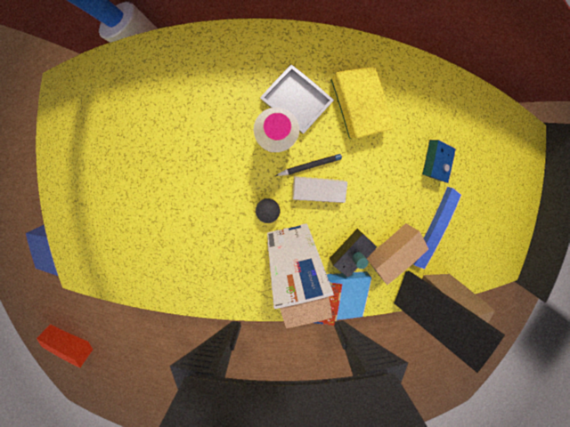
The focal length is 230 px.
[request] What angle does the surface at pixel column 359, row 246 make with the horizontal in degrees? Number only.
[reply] 1
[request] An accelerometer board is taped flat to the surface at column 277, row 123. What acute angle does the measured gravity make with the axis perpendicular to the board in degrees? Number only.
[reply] 0
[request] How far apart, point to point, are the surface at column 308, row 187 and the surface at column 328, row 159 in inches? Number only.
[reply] 2.2
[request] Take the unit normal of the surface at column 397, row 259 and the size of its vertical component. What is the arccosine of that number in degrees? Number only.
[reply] 1
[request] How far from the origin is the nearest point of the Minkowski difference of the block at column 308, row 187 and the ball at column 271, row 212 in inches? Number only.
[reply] 0.9
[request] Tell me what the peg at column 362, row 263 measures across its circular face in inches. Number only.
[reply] 0.8
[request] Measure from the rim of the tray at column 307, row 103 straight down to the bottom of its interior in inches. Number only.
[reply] 0.6
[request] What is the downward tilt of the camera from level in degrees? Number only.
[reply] 74
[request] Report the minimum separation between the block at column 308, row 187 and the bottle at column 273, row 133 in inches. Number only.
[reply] 1.8
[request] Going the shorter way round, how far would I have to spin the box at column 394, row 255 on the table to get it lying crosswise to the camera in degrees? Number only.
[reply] 40
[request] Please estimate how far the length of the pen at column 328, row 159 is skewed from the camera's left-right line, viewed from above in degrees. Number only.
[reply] 17
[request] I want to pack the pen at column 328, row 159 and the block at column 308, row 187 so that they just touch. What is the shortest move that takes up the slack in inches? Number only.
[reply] 0.2
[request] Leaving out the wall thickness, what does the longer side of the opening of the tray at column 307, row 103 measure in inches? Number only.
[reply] 3.1
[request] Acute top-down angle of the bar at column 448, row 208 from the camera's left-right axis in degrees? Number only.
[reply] 67
